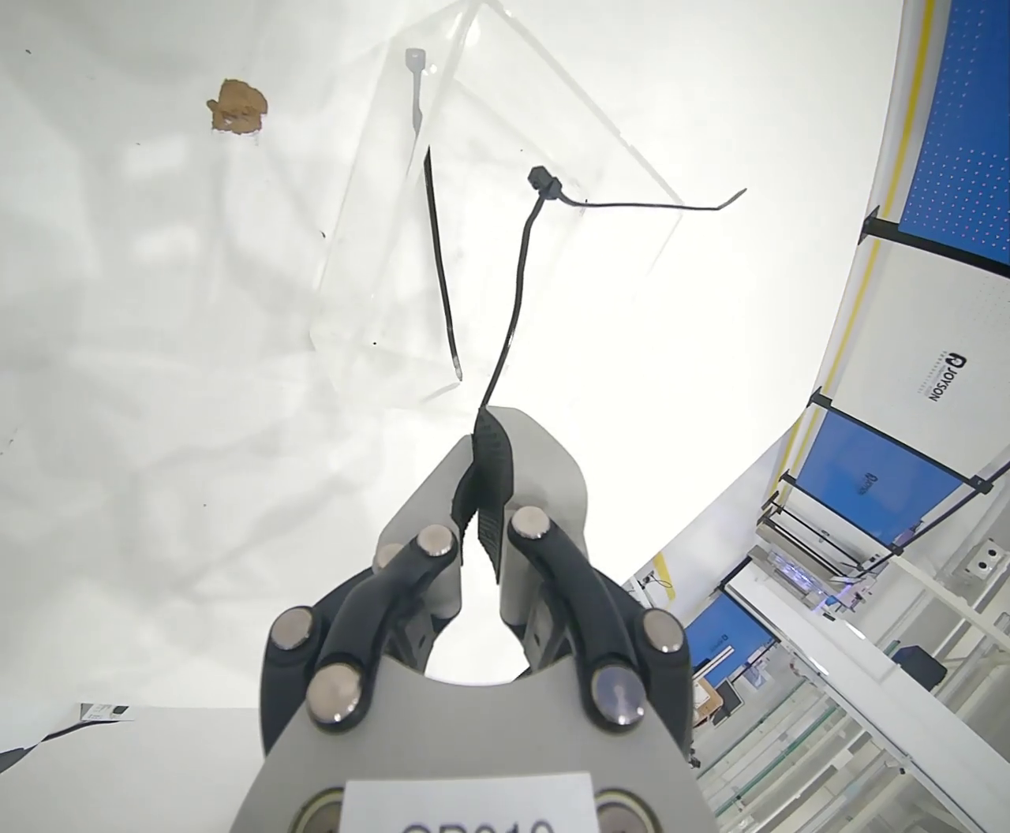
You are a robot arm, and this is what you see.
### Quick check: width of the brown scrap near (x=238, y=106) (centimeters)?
Just about 1.4 cm.

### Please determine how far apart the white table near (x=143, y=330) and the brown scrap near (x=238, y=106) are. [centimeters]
6.8 cm

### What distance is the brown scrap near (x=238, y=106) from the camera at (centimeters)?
About 9.3 cm.

